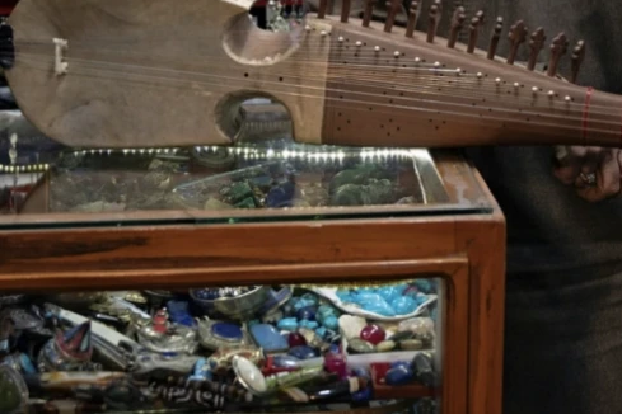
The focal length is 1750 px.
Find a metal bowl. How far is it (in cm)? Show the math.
Pixel: (234, 304)
Edges: (199, 305), (266, 300)
Span in the image = sqrt((266 - 199)^2 + (305 - 300)^2) = 67 px
Physical span ≈ 8.0 cm
Depth = focal length * physical span / span in the image = 1750 * 8.0 / 67 = 209.0 cm
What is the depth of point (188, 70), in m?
1.941
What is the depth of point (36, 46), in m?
1.943
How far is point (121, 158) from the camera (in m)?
1.981
